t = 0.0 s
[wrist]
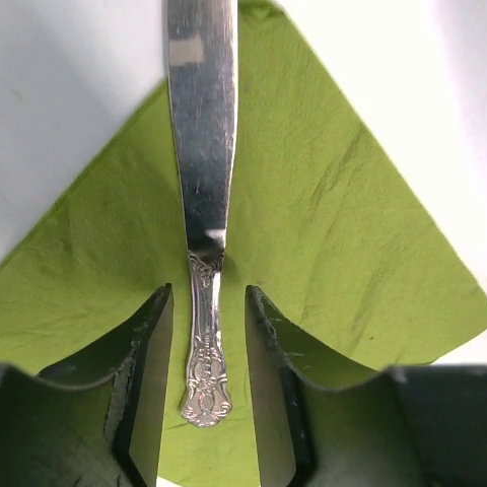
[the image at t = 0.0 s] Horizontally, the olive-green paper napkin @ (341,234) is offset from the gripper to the right.
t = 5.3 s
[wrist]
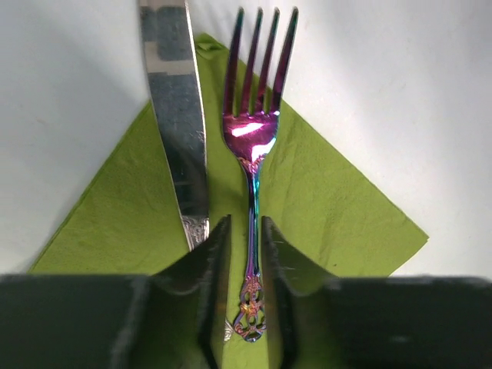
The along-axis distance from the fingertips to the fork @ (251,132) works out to 23 mm.
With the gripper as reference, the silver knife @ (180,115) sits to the left.
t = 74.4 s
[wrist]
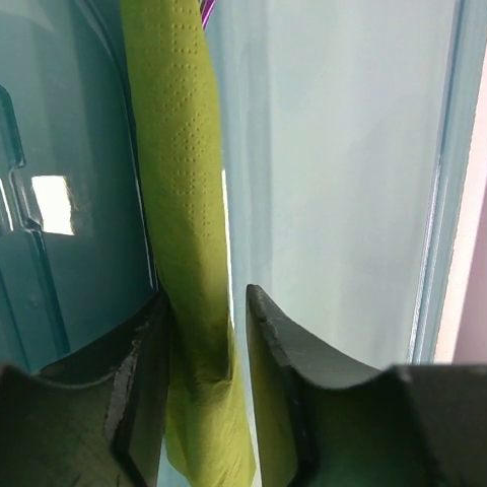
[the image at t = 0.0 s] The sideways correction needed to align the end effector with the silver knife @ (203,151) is 1 mm to the left.
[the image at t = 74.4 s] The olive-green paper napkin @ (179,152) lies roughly 61 mm from the fingertips.
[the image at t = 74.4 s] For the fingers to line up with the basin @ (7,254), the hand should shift 52 mm to the left.
